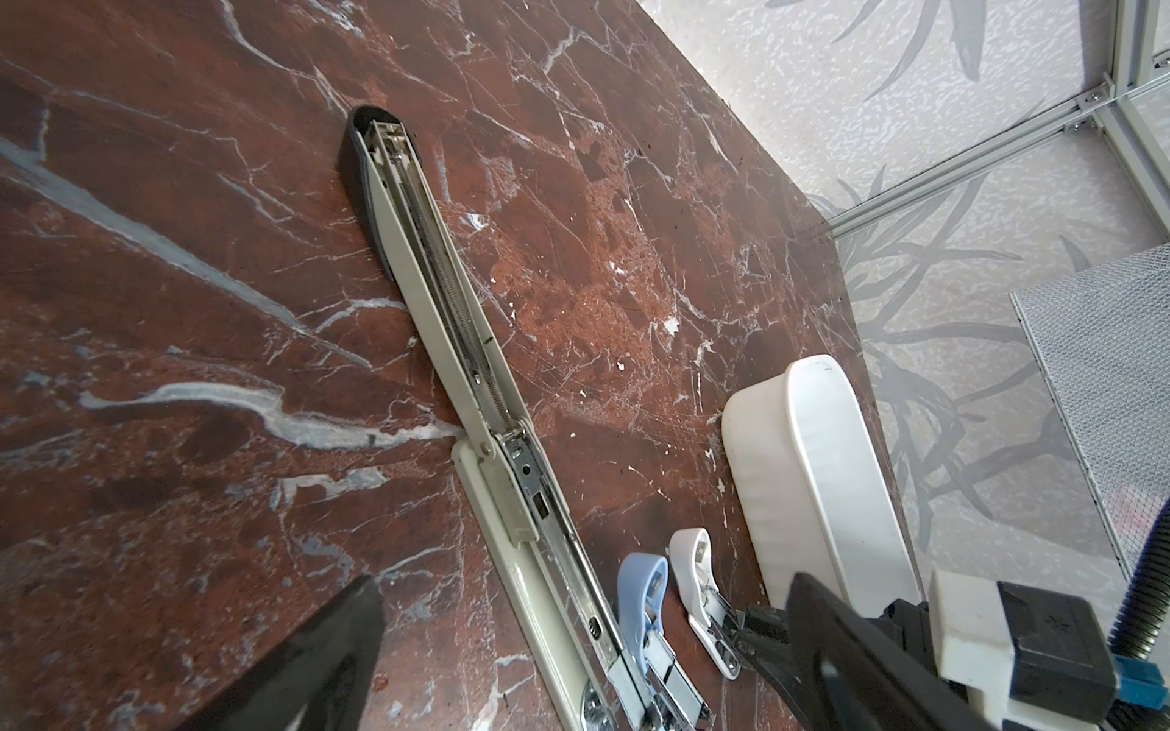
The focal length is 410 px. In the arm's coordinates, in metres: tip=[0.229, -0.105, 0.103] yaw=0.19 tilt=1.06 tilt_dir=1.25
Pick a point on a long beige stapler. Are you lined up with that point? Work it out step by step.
Long beige stapler: at (443, 318)
Going straight down, the gripper lands at: (416, 579)
Error right in the picture ~ -0.012 m, ignoring height (the point only appears right of the landing spot because of the viewpoint)
Error up in the picture ~ 0.095 m
Picture right, in the arm's axes = (cos(yaw), sin(yaw)) = (cos(0.19), sin(0.19)) = (0.982, 0.189)
Picture up, in the arm's axes = (-sin(yaw), cos(yaw)) = (-0.189, 0.982)
Move = error right * picture right + error up * picture up = -0.012 * (0.982, 0.189) + 0.095 * (-0.189, 0.982) = (-0.030, 0.091) m
New position = tip + move = (0.229, -0.105) + (-0.030, 0.091) = (0.199, -0.014) m
Length of the move = sqrt((-0.030)**2 + 0.091**2) = 0.096 m
Lined up (within 0.02 m)? 0.096 >= 0.02, so no
